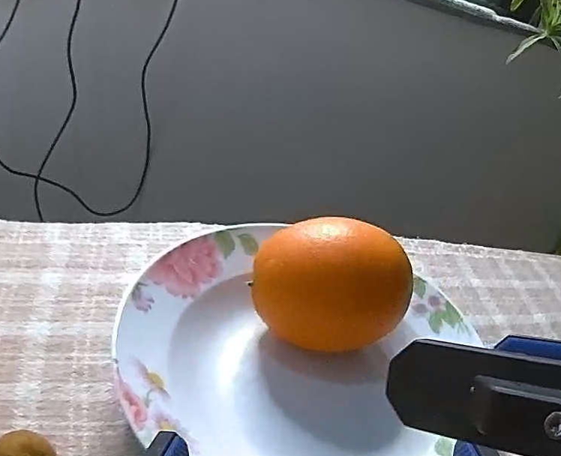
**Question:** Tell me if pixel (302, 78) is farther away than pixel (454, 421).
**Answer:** yes

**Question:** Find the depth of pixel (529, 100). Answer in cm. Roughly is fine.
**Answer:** approximately 63 centimetres

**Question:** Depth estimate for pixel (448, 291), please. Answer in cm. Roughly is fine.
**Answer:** approximately 31 centimetres

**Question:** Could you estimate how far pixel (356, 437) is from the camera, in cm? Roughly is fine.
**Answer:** approximately 19 centimetres

